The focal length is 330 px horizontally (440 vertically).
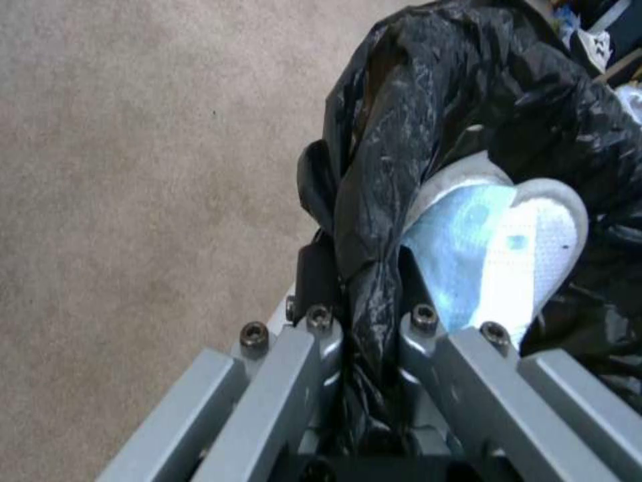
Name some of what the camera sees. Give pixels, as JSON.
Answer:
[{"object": "black bag liner", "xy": [429, 133]}, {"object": "mask", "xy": [495, 254]}]

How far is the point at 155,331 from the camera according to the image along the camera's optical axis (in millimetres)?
441

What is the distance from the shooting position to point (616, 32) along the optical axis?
2.385m

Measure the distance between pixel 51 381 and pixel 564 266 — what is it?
19.80 inches

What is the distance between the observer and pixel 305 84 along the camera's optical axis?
802mm

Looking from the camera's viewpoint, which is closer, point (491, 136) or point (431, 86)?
point (431, 86)

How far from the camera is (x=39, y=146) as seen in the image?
1.467 ft

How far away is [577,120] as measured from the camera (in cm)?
17.6

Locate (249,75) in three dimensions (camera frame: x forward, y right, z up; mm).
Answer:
(709, -162, 269)

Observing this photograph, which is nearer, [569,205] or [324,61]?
[569,205]

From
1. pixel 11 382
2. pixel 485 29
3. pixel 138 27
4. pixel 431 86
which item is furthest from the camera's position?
pixel 138 27

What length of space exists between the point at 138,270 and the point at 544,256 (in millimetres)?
473

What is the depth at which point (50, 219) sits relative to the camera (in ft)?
1.388

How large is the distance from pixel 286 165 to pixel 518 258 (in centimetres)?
52.9

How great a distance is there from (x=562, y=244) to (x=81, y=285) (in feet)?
1.667

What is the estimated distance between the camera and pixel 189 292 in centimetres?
48.3

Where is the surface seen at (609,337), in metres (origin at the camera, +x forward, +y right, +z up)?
(0.209, 0.183, -0.047)

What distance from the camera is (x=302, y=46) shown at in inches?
33.55
